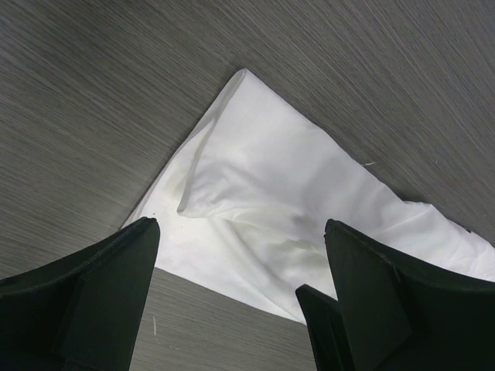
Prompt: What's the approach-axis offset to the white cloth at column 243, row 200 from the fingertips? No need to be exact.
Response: ~9 centimetres

